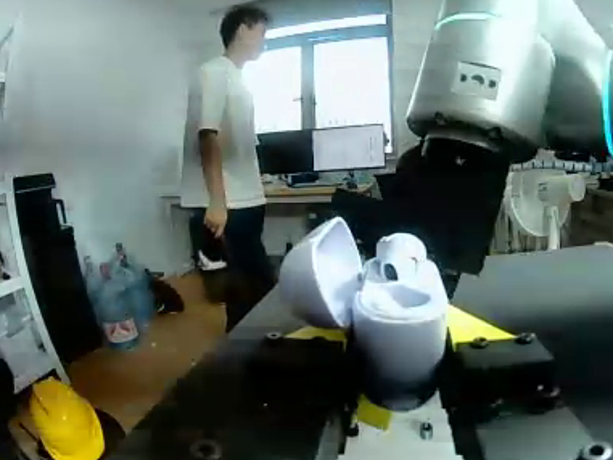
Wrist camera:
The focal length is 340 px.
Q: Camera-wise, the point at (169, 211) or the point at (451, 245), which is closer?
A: point at (451, 245)
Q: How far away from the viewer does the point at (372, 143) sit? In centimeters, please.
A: 246.7
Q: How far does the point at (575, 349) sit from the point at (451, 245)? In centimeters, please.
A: 25.1
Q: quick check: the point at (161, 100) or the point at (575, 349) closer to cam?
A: point at (575, 349)
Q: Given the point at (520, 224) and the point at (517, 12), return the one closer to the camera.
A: point at (517, 12)
